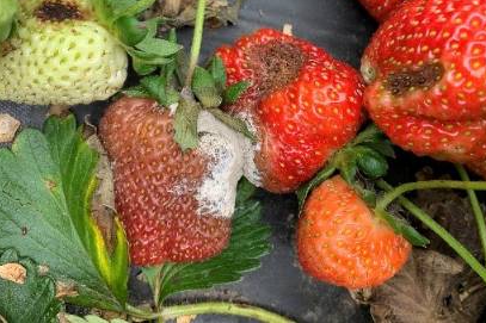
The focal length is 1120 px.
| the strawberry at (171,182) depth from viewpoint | 252 millimetres |
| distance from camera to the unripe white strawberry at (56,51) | 239 millimetres |
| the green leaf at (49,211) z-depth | 256 millimetres |
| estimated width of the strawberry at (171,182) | 31 millimetres |
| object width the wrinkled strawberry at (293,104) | 36 millimetres |
